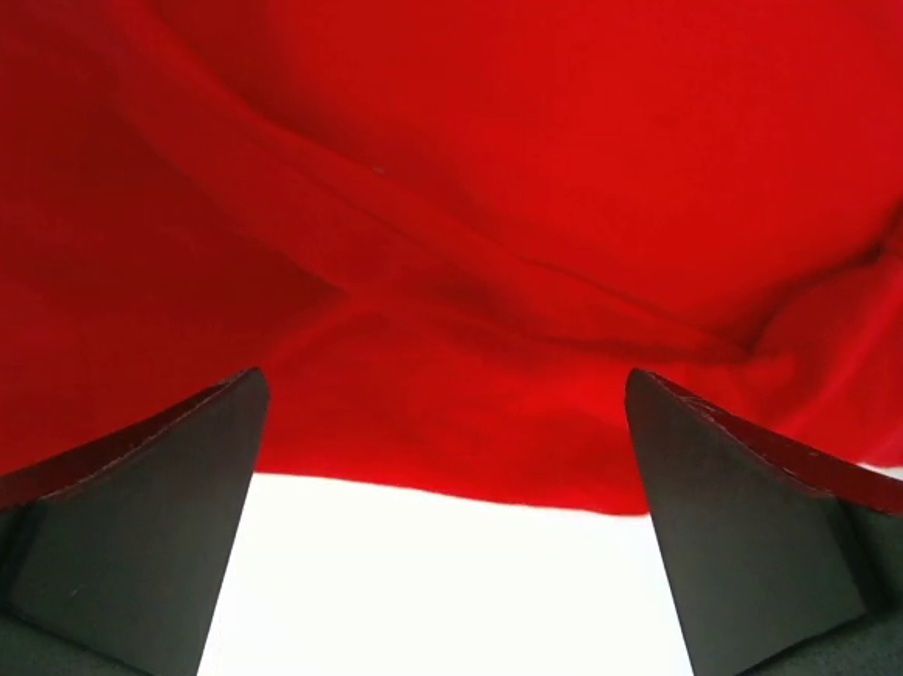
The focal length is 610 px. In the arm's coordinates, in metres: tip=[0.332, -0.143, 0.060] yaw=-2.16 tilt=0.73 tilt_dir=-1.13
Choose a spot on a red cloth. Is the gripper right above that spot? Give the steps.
Red cloth: at (452, 179)
Where the gripper would land: (384, 331)
Error right in the picture ≈ 0.024 m
Error up in the picture ≈ 0.046 m
Picture right, in the arm's axes = (cos(yaw), sin(yaw)) = (cos(-2.16), sin(-2.16)) = (-0.556, -0.831)
Picture up, in the arm's axes = (-sin(yaw), cos(yaw)) = (0.831, -0.556)
Move = error right · picture right + error up · picture up = 0.024 · (-0.556, -0.831) + 0.046 · (0.831, -0.556) = (0.025, -0.046) m
New position = tip + move = (0.332, -0.143) + (0.025, -0.046) = (0.357, -0.189) m
Distance to move = √(0.025² + (-0.046)²) = 0.052 m
Lined up (within 0.02 m)? 0.052 ≥ 0.02, so no
